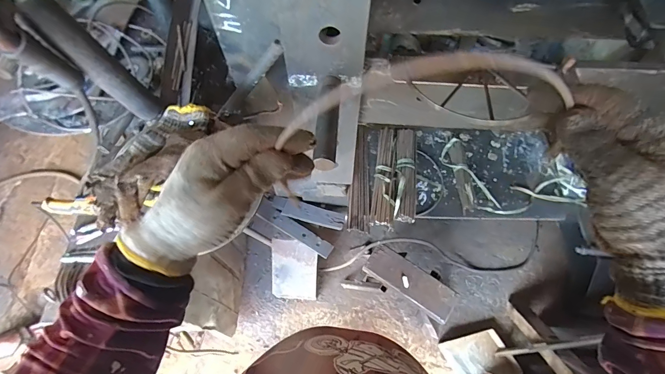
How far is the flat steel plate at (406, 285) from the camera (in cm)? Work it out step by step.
Edges: (370, 255), (452, 310)
Physical size ≈ 29.8 cm
Apparent size = √((452 - 370)² + (310 - 255)²) = 99 px
Focal length ≈ 350 px
Distance = focal length × physical size / apparent size = 350 × 29.8 / 99 = 105.4 cm
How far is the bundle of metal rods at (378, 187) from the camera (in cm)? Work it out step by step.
Edges: (389, 126), (386, 227)
Physical size ≈ 30.9 cm
Apparent size = √((389 - 386)² + (227 - 126)²) = 101 px
Distance = focal length × physical size / apparent size = 350 × 30.9 / 101 = 107.1 cm
